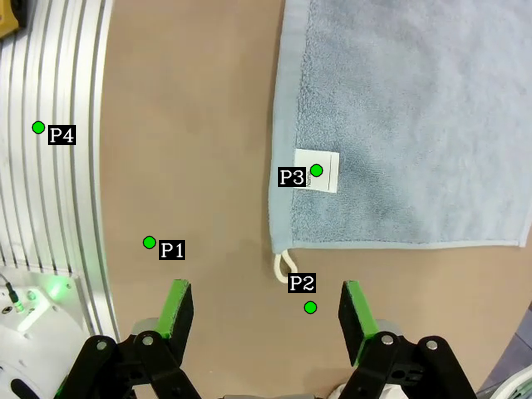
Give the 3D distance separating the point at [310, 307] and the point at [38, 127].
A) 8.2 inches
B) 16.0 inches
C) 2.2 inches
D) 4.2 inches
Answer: B)
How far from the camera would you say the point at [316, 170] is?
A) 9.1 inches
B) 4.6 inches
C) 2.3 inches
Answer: A)
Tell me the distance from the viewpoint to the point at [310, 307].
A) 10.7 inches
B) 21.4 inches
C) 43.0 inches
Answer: A)
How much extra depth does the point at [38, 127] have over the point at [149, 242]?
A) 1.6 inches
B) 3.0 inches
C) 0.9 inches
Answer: B)
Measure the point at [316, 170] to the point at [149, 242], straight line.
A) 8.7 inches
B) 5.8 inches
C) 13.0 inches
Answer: B)
